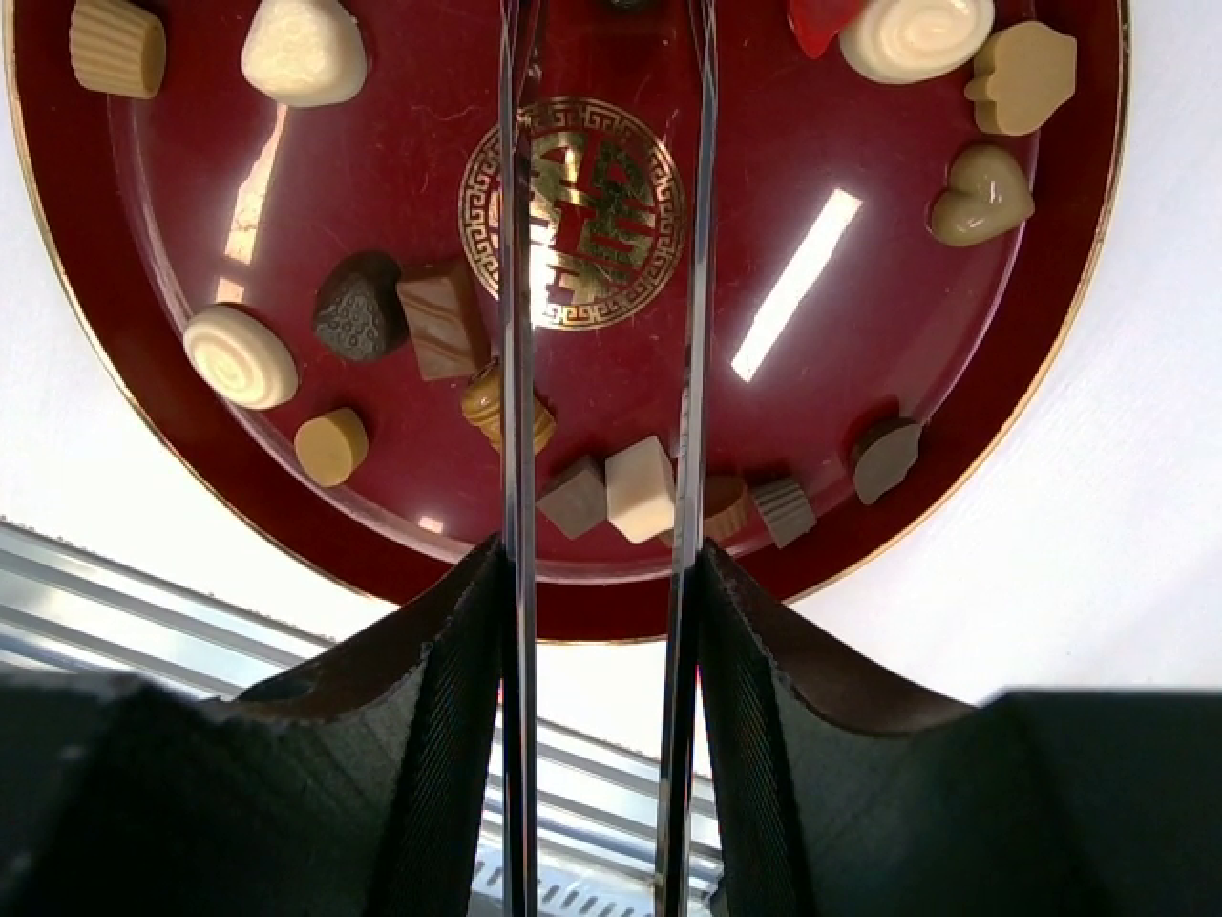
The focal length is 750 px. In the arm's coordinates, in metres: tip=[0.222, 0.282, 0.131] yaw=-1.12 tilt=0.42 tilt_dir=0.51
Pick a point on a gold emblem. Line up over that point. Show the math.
Gold emblem: at (608, 205)
Going straight down, the gripper lands at: (614, 362)
Error right in the picture: about -0.002 m
Error up in the picture: about 0.051 m
Picture right, in the arm's axes = (cos(yaw), sin(yaw)) = (cos(-1.12), sin(-1.12)) = (0.436, -0.900)
Picture up, in the arm's axes = (-sin(yaw), cos(yaw)) = (0.900, 0.436)
Move = error right * picture right + error up * picture up = -0.002 * (0.436, -0.900) + 0.051 * (0.900, 0.436) = (0.045, 0.024) m
Goal = tip + move = (0.222, 0.282) + (0.045, 0.024) = (0.267, 0.306) m
Length of the move = sqrt(0.045^2 + 0.024^2) = 0.051 m
Lined up already (within 0.02 m)? 0.051 >= 0.02, so no
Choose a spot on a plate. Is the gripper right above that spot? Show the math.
Plate: at (201, 195)
Going straight down, the gripper lands at: (614, 362)
Error right in the picture: about -0.128 m
Error up in the picture: about 0.053 m
Picture right, in the arm's axes = (cos(yaw), sin(yaw)) = (cos(-1.12), sin(-1.12)) = (0.436, -0.900)
Picture up, in the arm's axes = (-sin(yaw), cos(yaw)) = (0.900, 0.436)
Move = error right * picture right + error up * picture up = -0.128 * (0.436, -0.900) + 0.053 * (0.900, 0.436) = (-0.008, 0.138) m
Goal = tip + move = (0.222, 0.282) + (-0.008, 0.138) = (0.214, 0.420) m
Length of the move = sqrt((-0.008)^2 + 0.138^2) = 0.138 m
Lined up (within 0.02 m)? 0.138 >= 0.02, so no
